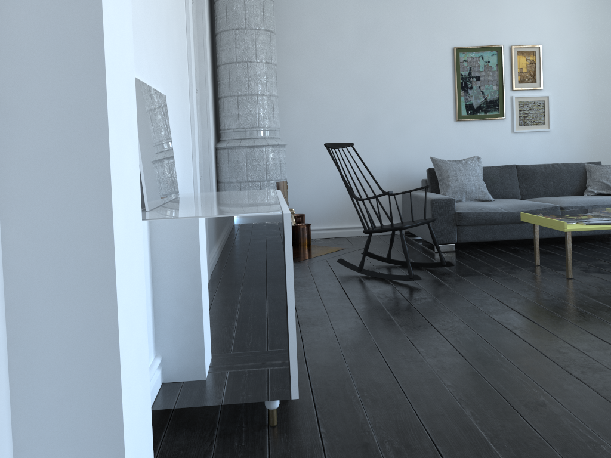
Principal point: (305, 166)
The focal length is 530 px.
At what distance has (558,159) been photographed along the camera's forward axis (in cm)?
591

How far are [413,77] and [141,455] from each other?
16.9ft

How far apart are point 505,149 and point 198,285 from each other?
16.2 feet

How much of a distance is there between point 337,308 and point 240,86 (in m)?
2.62

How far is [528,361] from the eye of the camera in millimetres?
2233

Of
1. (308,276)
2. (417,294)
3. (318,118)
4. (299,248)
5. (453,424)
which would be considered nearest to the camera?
(453,424)

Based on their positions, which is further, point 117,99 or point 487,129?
point 487,129

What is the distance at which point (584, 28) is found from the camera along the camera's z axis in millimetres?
5902

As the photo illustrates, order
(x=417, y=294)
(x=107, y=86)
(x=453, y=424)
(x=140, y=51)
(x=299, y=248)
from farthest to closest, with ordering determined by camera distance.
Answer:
(x=299, y=248) → (x=417, y=294) → (x=140, y=51) → (x=453, y=424) → (x=107, y=86)

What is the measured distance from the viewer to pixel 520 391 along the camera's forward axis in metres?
1.97

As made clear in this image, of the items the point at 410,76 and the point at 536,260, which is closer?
the point at 536,260

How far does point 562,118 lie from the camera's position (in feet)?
19.4

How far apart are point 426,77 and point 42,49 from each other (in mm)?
5203

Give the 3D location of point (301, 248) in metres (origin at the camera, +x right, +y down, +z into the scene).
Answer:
(-0.04, 0.80, 5.11)

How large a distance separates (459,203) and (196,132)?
2.73 metres

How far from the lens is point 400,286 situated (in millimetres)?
3549

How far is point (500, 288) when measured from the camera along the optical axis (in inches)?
133

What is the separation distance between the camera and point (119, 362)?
975 mm

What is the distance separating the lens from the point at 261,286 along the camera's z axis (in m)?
1.71

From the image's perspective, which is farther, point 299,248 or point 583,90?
point 583,90

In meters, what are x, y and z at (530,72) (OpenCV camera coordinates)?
(2.51, -1.05, 5.86)

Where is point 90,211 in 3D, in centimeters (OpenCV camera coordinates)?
(-40, 8, 97)

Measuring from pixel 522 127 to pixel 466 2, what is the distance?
1516mm
